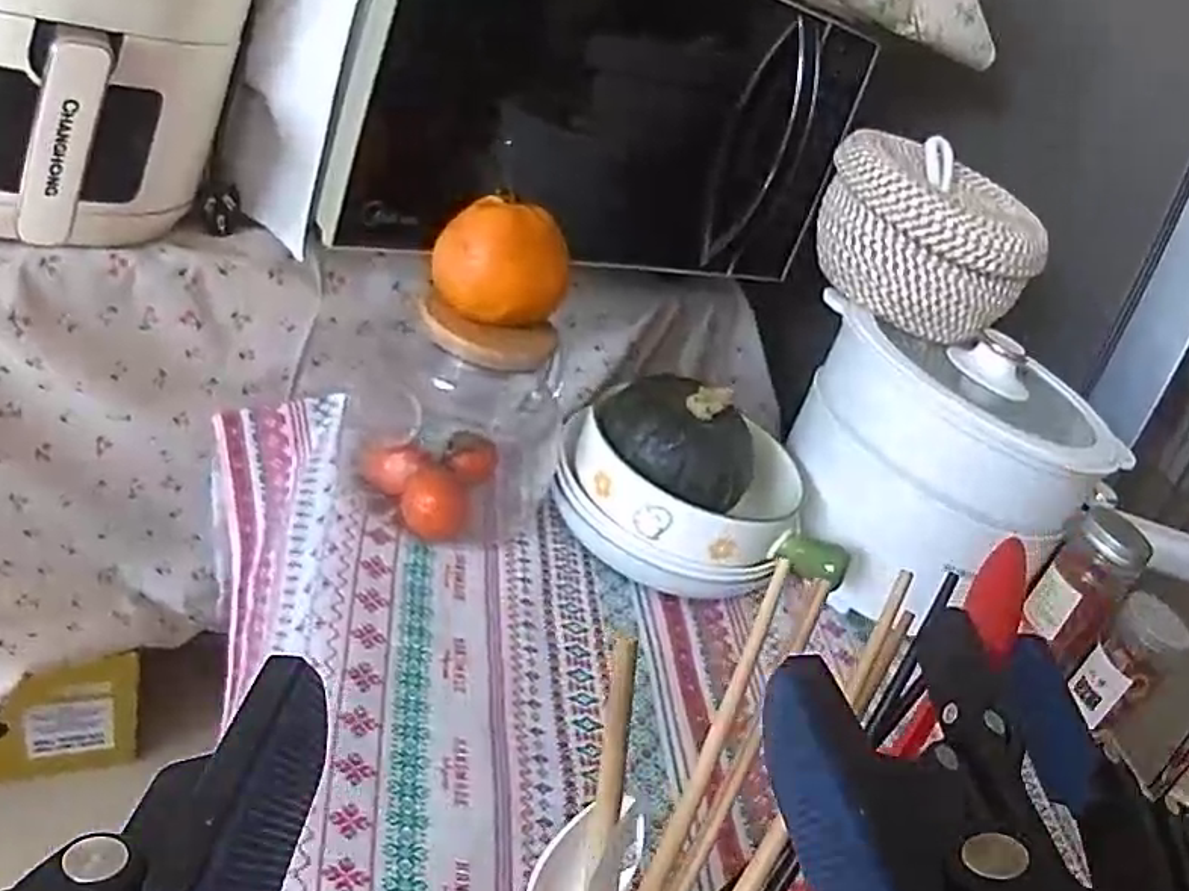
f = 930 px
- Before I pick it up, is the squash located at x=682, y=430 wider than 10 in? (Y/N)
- N.
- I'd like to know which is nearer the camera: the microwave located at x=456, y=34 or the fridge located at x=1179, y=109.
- The microwave.
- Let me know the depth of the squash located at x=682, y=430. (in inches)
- Around 22.3 in.
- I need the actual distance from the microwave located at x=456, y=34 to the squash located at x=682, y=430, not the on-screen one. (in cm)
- Around 28.2 cm.
